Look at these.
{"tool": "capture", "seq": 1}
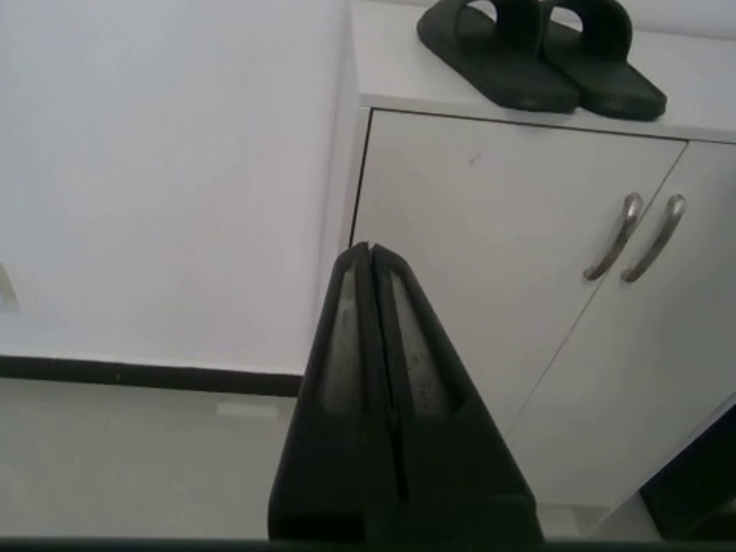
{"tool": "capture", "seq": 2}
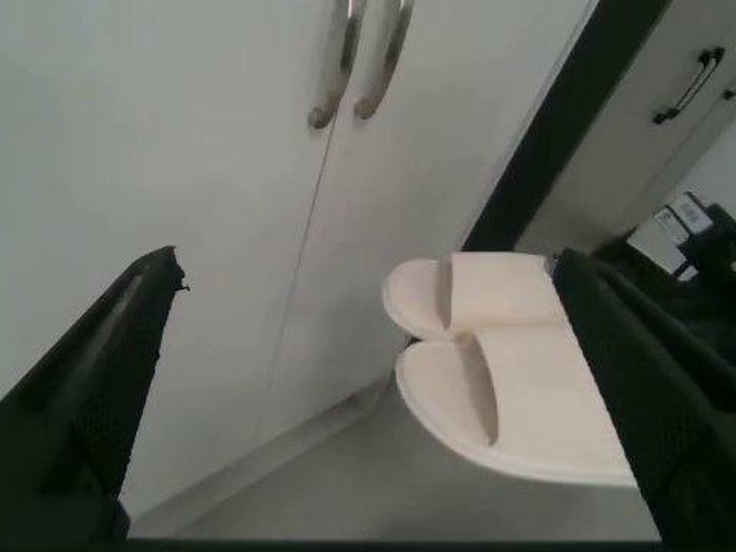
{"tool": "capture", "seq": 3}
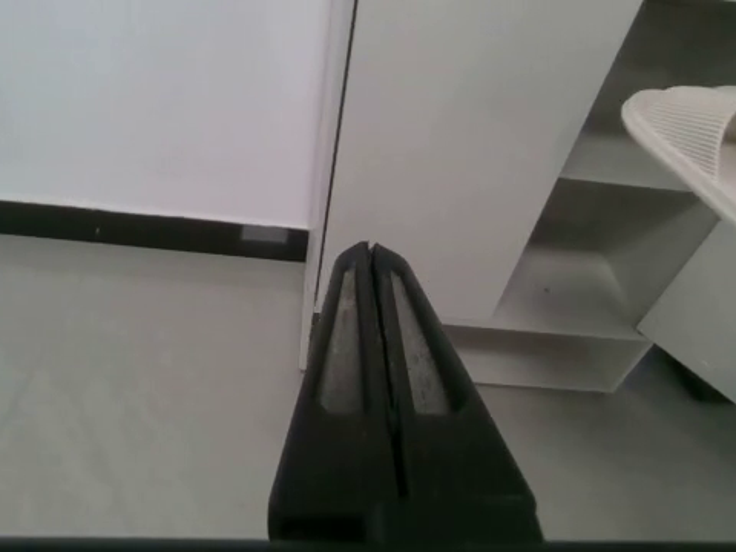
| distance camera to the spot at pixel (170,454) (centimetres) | 56.4 |
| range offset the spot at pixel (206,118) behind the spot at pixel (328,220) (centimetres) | 16.4 |
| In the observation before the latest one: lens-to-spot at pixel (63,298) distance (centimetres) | 21.8 |
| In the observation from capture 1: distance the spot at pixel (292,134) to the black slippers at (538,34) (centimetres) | 30.5 |
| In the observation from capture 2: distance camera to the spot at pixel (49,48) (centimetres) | 15.7 |
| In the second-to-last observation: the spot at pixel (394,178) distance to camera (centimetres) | 36.8 |
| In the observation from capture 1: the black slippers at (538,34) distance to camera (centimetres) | 39.4 |
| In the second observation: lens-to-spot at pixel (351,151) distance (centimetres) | 31.0 |
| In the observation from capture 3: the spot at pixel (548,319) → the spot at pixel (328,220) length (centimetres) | 33.1 |
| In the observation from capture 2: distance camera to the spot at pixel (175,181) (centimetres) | 22.6 |
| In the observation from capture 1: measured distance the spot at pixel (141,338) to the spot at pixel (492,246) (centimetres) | 62.9 |
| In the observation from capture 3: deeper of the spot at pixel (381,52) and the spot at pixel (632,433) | spot at pixel (632,433) |
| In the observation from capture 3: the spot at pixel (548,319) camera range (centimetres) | 66.7 |
